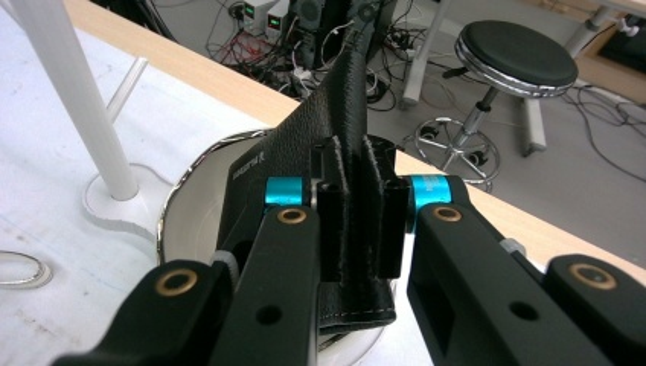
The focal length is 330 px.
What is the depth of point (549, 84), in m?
0.803
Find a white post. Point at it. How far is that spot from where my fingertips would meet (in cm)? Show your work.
Where the fingertips would meet: pixel (348, 201), depth ≈ 11.2 cm
White post: pixel (43, 19), depth ≈ 15.5 cm
Forward = object depth - fingertip depth = 15.5 - 11.2 = 4.3 cm
Right of the fingertips ≈ -14.0 cm
Down from the fingertips ≈ -8.3 cm
Straight-line distance = sqrt(forward^2 + right^2 + down^2) = sqrt(4.3^2 + (-14.0)^2 + (-8.3)^2) = 16.8 cm
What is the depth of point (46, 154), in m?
0.285
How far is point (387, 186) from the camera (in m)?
0.088
